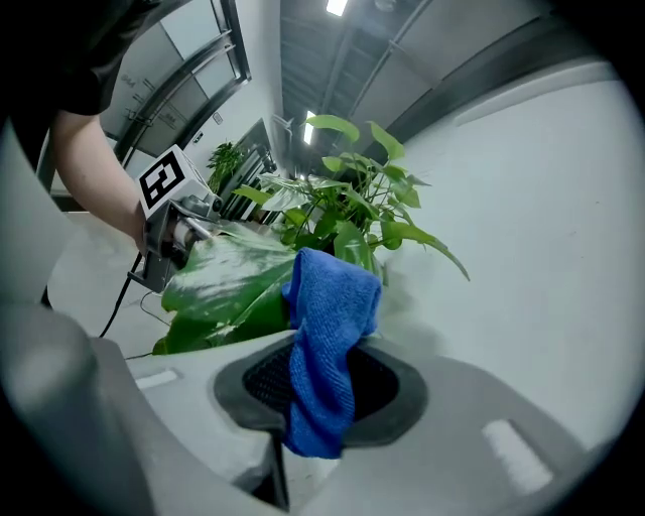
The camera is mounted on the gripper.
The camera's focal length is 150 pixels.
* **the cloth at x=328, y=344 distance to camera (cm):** 7.2
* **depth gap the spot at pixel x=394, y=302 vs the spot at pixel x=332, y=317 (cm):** 46.1
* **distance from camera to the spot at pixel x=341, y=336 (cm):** 7.4
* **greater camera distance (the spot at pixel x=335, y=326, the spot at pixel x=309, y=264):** spot at pixel x=309, y=264
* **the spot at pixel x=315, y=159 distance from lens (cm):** 379.6
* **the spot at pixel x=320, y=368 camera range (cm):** 6.7
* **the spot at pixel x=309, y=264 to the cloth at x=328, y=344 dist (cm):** 5.1
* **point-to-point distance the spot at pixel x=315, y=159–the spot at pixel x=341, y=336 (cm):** 466.7
